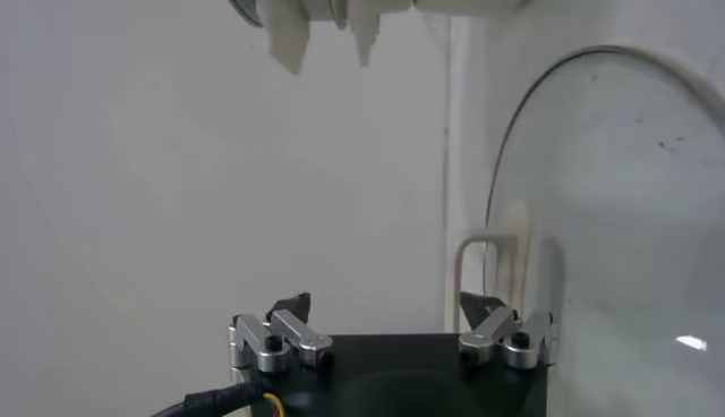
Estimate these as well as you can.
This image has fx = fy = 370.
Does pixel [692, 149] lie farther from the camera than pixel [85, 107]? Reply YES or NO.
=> NO
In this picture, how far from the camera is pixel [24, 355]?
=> Approx. 66.7 cm
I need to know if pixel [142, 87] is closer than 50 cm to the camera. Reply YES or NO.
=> NO
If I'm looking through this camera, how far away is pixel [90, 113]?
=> Approx. 61.0 cm
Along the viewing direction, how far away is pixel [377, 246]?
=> Approx. 62.7 cm
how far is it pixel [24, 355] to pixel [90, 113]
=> Approx. 45.4 cm
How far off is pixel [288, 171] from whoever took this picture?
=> Approx. 62.3 cm
